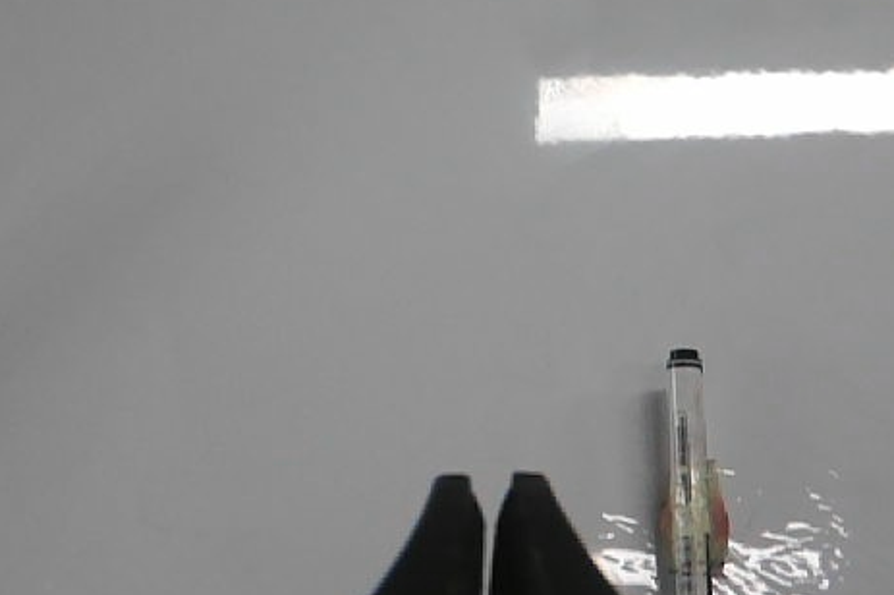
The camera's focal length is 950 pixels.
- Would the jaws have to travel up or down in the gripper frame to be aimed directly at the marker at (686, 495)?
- Down
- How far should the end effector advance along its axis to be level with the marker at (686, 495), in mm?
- 245 mm
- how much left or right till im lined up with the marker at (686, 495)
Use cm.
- Right: 8.7 cm
